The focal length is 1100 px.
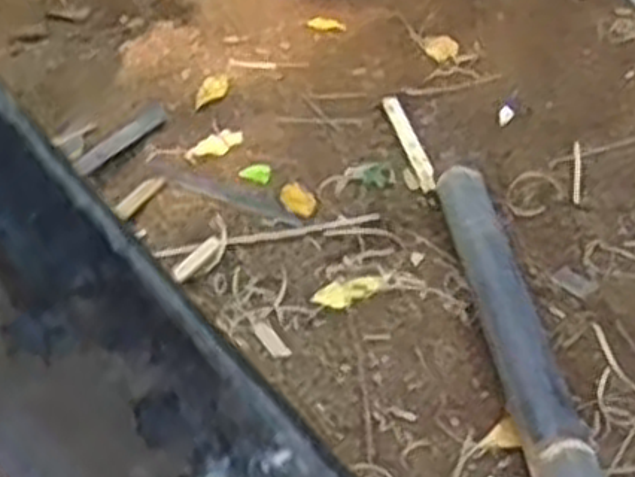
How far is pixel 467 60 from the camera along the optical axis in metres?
1.783

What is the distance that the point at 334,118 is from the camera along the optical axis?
65.10 inches

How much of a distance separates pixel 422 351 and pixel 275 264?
0.225 meters

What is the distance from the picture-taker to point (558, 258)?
132.0 centimetres

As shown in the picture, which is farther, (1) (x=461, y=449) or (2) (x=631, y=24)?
(2) (x=631, y=24)

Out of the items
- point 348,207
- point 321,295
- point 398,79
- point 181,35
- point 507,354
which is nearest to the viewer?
point 507,354

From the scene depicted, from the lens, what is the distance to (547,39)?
1.792 metres

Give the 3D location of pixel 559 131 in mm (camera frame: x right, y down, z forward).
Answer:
(349, -154, 1571)

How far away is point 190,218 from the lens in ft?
4.568

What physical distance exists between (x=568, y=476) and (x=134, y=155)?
2.695ft

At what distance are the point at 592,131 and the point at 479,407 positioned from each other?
22.62 inches

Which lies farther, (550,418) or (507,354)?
(507,354)

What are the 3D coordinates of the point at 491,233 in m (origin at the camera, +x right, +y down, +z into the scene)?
(0.206, -0.006, 1.291)

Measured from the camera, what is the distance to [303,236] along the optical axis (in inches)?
55.04

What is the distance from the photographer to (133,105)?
5.513 ft

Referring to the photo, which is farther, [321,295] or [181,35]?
[181,35]

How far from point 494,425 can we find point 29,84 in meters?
1.050

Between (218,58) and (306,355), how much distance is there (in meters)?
0.811

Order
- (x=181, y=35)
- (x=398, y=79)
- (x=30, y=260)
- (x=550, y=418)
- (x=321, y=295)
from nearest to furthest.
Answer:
1. (x=30, y=260)
2. (x=550, y=418)
3. (x=321, y=295)
4. (x=398, y=79)
5. (x=181, y=35)

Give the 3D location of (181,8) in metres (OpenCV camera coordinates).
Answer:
(-0.256, -0.434, 2.094)

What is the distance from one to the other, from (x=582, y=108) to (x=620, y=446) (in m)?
0.673

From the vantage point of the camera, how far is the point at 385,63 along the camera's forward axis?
5.888 ft

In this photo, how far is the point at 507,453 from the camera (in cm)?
107.6
